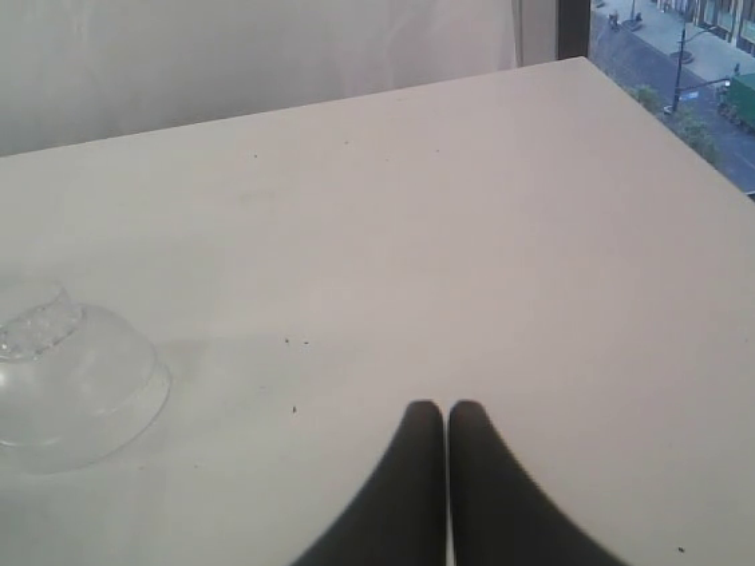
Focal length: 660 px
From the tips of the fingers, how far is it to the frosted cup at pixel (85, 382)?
Roughly 28.6 cm
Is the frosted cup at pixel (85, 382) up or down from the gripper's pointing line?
Down
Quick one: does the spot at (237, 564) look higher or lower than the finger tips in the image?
Lower
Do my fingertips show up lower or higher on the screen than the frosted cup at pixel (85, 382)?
Lower
